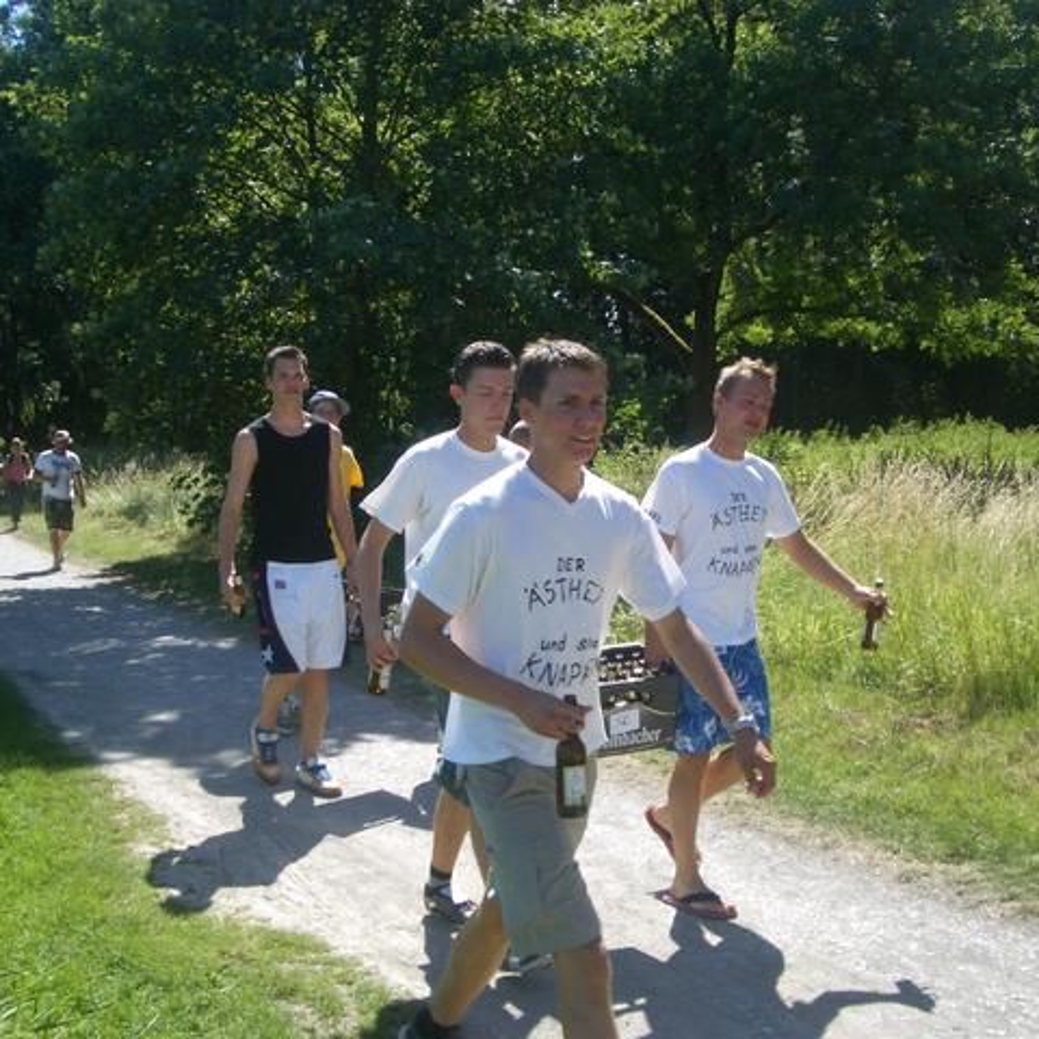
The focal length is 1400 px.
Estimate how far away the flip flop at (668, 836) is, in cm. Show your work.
Edges: (650, 806), (700, 861)
Actual size: about 25.8 cm
Size in the image = sqrt((700 - 650)^2 + (861 - 806)^2) = 74 px
Distance from the camera = focal length * actual size / size in the image = 1400 * 25.8 / 74 = 488.1 cm
